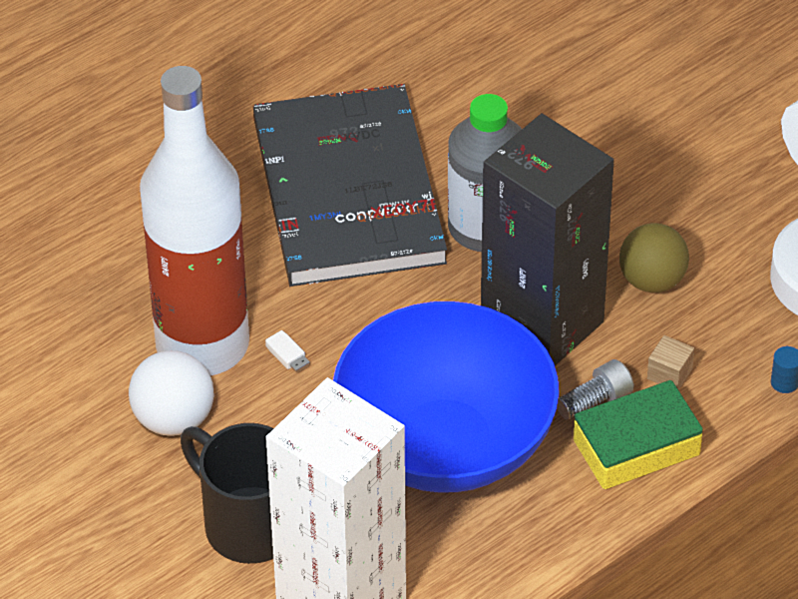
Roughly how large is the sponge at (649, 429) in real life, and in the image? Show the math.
Actual size: about 9.1 cm
Opposite edges: (583, 454), (692, 414)
Apparent size = sqrt((692 - 583)^2 + (454 - 414)^2) = 116 px
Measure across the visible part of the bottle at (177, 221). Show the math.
Actual size: about 7.5 cm
Opposite edges: (143, 224), (241, 217)
Apparent size = sqrt((241 - 143)^2 + (224 - 217)^2) = 98 px
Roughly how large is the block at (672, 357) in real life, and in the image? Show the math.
Actual size: about 3.5 cm
Opposite edges: (662, 382), (679, 341)
Apparent size = sqrt((679 - 662)^2 + (382 - 341)^2) = 44 px
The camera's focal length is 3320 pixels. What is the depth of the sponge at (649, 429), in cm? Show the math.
Depth = focal length * actual size / apparent size = 3320 * 9.1 / 116 = 260.4 cm
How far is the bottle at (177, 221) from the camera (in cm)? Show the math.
Depth = focal length * actual size / apparent size = 3320 * 7.5 / 98 = 254.1 cm
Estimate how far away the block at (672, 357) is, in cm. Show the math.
Depth = focal length * actual size / apparent size = 3320 * 3.5 / 44 = 264.1 cm
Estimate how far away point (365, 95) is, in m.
2.83
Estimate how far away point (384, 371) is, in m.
2.63
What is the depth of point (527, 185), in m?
2.52
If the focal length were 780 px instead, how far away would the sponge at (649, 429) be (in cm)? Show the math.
Depth = focal length * actual size / apparent size = 780 * 9.1 / 116 = 61.2 cm
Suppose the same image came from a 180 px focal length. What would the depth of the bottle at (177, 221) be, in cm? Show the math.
Depth = focal length * actual size / apparent size = 180 * 7.5 / 98 = 13.8 cm
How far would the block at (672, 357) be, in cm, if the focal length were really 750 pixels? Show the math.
Depth = focal length * actual size / apparent size = 750 * 3.5 / 44 = 59.7 cm
